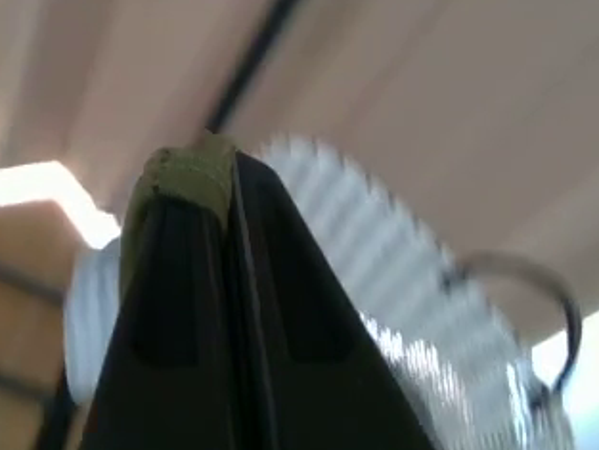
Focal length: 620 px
Of the spot at pixel (x=293, y=0) and the spot at pixel (x=83, y=159), the one with the larger depth is the spot at pixel (x=83, y=159).
The segment joining the spot at pixel (x=0, y=251) and the spot at pixel (x=83, y=159) has a length of 22 centimetres.
Between the spot at pixel (x=515, y=35) and the spot at pixel (x=546, y=232), the more distant from the lens is the spot at pixel (x=546, y=232).
From the viewpoint of this photo, the spot at pixel (x=46, y=67) is 84 centimetres away.
In this image, the depth of the spot at pixel (x=222, y=52) is roughly 83 centimetres.
The distance between the lens and the spot at pixel (x=0, y=251) is 81 centimetres.
